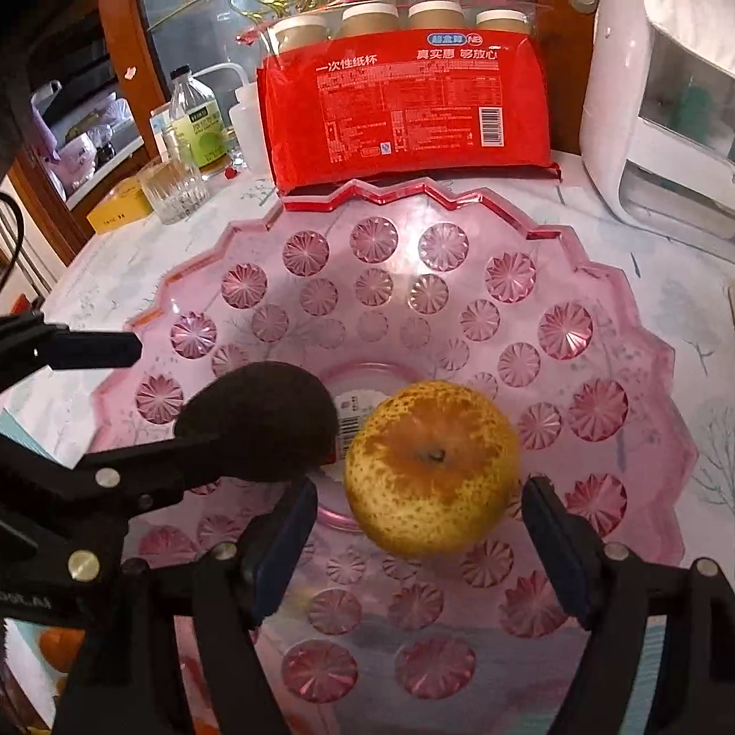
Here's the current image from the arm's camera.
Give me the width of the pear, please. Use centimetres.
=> Roughly 6.7 cm.
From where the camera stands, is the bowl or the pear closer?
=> The pear.
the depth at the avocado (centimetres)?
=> Roughly 13.3 cm.
